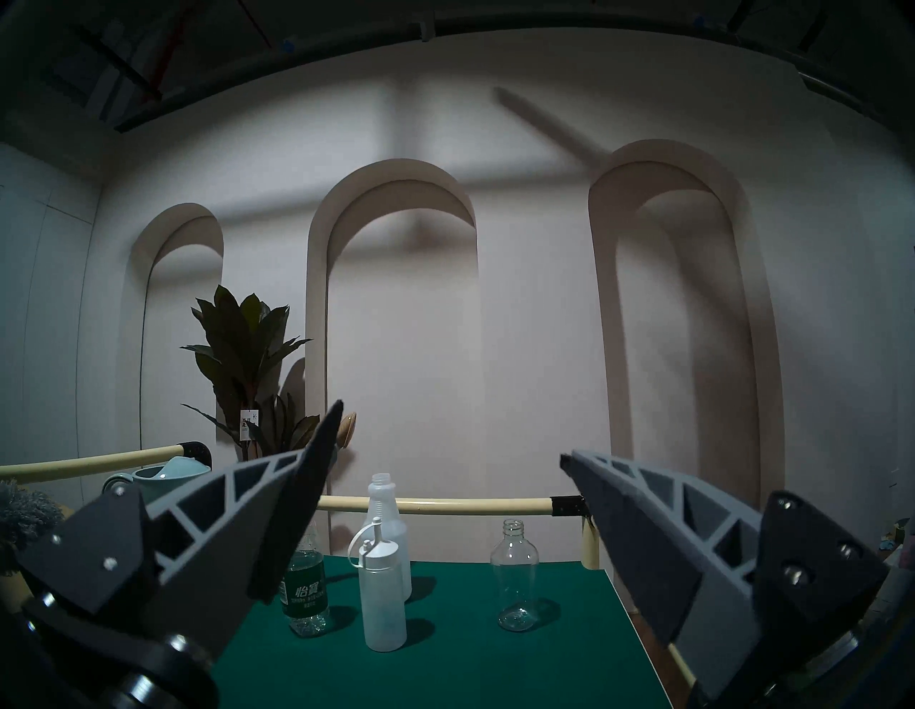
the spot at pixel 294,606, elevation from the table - 4.6 centimeters
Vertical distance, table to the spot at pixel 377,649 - 0.0 centimeters
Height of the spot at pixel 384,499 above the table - 15.6 centimeters
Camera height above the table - 31.8 centimeters
